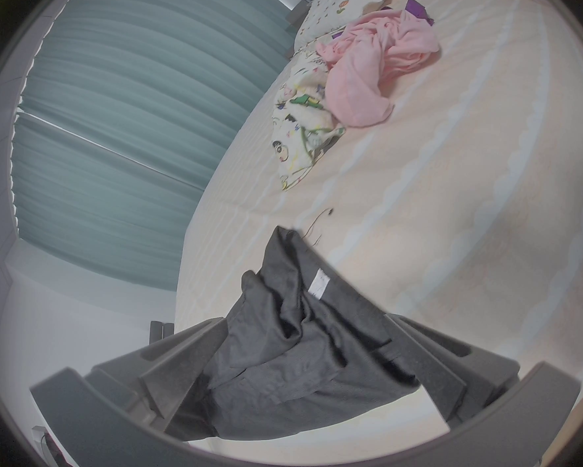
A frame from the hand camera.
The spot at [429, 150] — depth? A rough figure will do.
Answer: 12 centimeters
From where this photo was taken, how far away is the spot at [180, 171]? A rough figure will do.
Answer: 131 centimeters
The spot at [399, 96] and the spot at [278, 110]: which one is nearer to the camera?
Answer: The spot at [399, 96]
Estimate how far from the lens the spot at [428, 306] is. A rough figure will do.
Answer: 10 centimeters
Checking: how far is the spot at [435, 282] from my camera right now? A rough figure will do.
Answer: 10 centimeters
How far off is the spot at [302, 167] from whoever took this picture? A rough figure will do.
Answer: 25 centimeters
